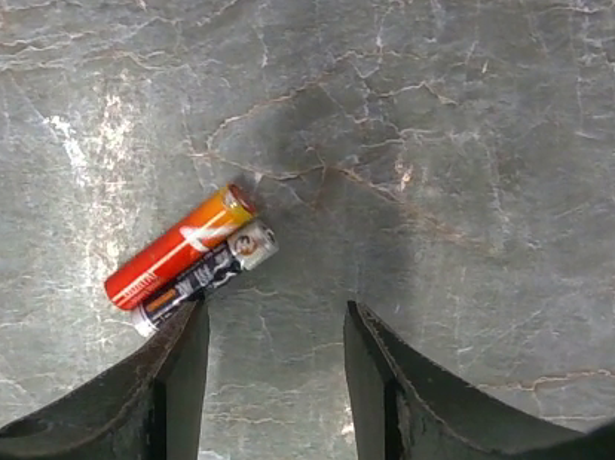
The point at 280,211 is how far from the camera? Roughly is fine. About 15 cm from the camera.
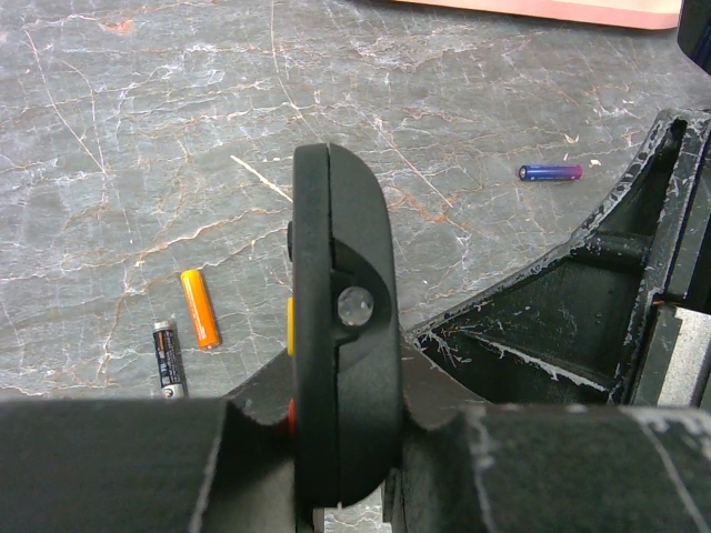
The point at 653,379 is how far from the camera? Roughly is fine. About 10 cm from the camera.
